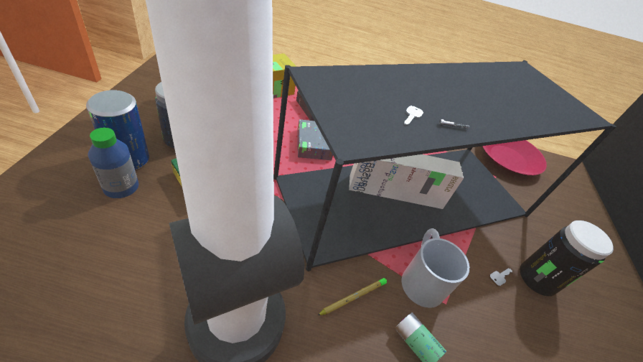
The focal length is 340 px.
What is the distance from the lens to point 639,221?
65.7 cm

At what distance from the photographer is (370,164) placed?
58.8 centimetres

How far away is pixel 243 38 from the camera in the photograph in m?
0.19

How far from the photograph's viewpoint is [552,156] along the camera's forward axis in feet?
2.77

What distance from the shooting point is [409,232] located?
59.4 centimetres

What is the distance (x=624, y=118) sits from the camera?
759 mm

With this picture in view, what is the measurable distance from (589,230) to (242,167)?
517mm

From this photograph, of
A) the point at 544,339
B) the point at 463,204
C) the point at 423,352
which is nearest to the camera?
the point at 423,352

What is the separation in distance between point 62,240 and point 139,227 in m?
0.10

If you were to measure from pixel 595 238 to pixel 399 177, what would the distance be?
0.948 feet

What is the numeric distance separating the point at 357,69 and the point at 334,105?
10.7 cm

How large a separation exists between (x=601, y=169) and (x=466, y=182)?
34.6 centimetres

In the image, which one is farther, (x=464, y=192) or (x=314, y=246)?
(x=464, y=192)

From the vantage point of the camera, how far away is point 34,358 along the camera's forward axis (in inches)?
15.18

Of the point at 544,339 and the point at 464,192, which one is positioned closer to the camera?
the point at 544,339

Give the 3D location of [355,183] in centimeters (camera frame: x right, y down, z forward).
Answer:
(6.2, 0.5, 62.3)

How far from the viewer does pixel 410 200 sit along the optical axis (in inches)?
25.17

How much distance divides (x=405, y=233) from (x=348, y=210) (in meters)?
0.11

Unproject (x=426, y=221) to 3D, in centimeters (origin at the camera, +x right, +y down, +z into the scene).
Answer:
(18.8, 7.3, 61.8)

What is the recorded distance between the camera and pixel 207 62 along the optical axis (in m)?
0.19

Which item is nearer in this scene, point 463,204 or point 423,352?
point 423,352

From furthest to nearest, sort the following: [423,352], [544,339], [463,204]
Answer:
[463,204] > [544,339] > [423,352]

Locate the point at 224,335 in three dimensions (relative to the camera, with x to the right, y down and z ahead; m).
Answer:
(-0.108, 0.173, 0.386)
